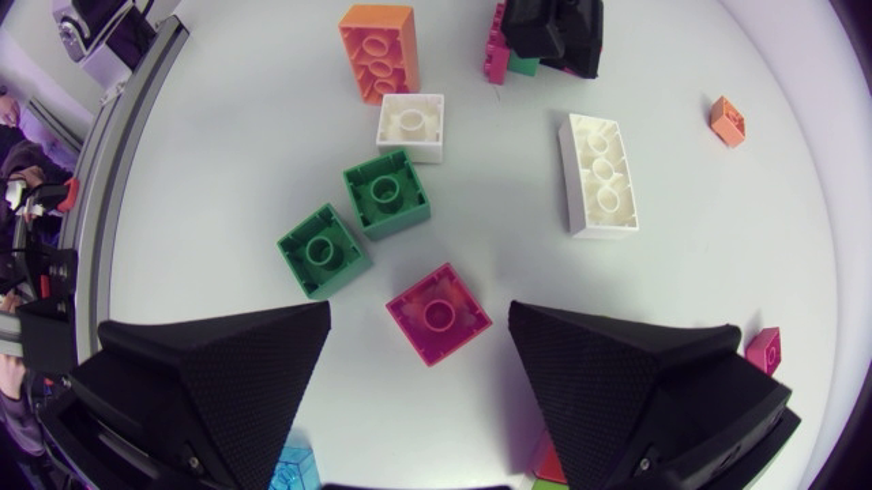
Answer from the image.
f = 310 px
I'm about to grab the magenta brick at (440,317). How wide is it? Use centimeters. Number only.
3.1

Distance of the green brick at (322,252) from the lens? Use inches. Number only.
5.6

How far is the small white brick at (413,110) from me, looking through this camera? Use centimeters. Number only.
14.8

